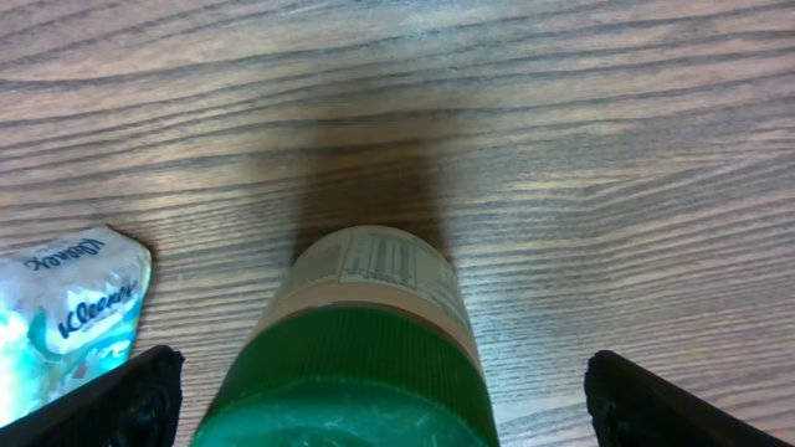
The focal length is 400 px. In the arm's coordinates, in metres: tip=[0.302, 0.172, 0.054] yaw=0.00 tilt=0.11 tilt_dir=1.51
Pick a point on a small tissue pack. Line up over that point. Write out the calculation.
Small tissue pack: at (62, 309)
Spot straight below the gripper: (393, 262)
Error right in the picture ~ -0.094 m
Error up in the picture ~ 0.002 m
Picture right, in the arm's axes = (cos(yaw), sin(yaw)) = (cos(0.00), sin(0.00)) = (1.000, 0.000)
Picture up, in the arm's axes = (-sin(yaw), cos(yaw)) = (0.000, 1.000)
Move = error right * picture right + error up * picture up = -0.094 * (1.000, 0.000) + 0.002 * (0.000, 1.000) = (-0.094, 0.002) m
Goal = tip + move = (0.302, 0.172) + (-0.094, 0.002) = (0.208, 0.174) m
Distance to move = sqrt((-0.094)**2 + 0.002**2) = 0.094 m
Lined up to begin with (within 0.02 m)? 0.094 >= 0.02, so no
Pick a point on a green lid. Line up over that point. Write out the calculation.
Green lid: at (360, 360)
Spot straight below the gripper: (393, 262)
Error right in the picture ~ -0.006 m
Error up in the picture ~ 0.014 m (as if seen from straight overhead; perspective puts the point's pixel below the landing spot)
Picture right, in the arm's axes = (cos(yaw), sin(yaw)) = (cos(0.00), sin(0.00)) = (1.000, 0.000)
Picture up, in the arm's axes = (-sin(yaw), cos(yaw)) = (0.000, 1.000)
Move = error right * picture right + error up * picture up = -0.006 * (1.000, 0.000) + 0.014 * (0.000, 1.000) = (-0.006, 0.014) m
Goal = tip + move = (0.302, 0.172) + (-0.006, 0.014) = (0.296, 0.186) m
Distance to move = sqrt((-0.006)**2 + 0.014**2) = 0.015 m
Lined up to begin with (within 0.02 m)? 0.015 < 0.02, so yes
